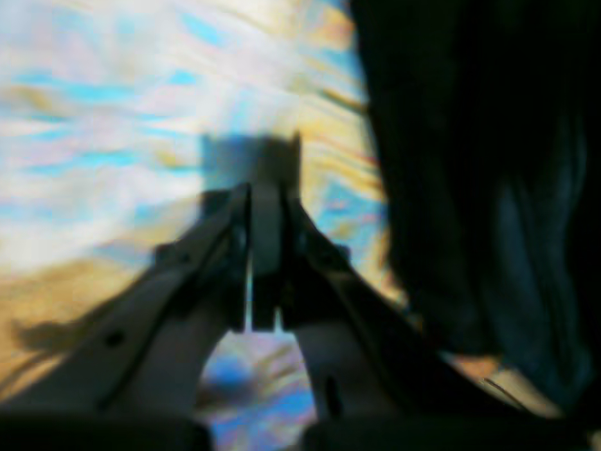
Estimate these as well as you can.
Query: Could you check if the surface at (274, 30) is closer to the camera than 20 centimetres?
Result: Yes
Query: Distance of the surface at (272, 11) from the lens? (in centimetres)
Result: 11.1 centimetres
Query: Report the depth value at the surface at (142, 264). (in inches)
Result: 5.0 inches
